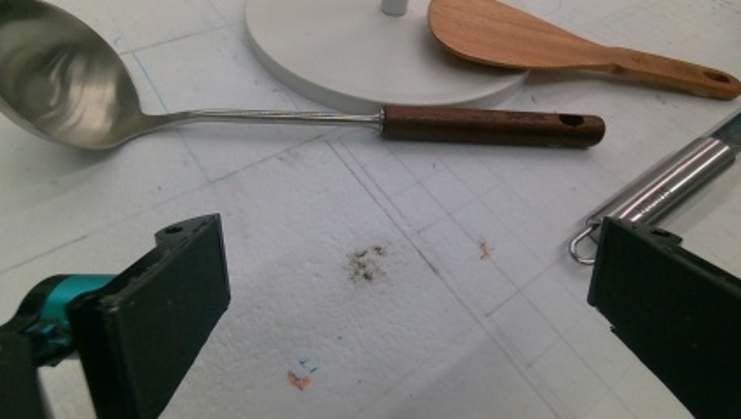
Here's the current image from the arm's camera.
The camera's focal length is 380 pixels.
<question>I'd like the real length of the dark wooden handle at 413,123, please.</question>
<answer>12.4 centimetres</answer>
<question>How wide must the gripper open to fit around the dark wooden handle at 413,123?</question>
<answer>1.8 centimetres</answer>
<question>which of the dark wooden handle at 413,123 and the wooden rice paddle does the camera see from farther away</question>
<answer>The wooden rice paddle</answer>
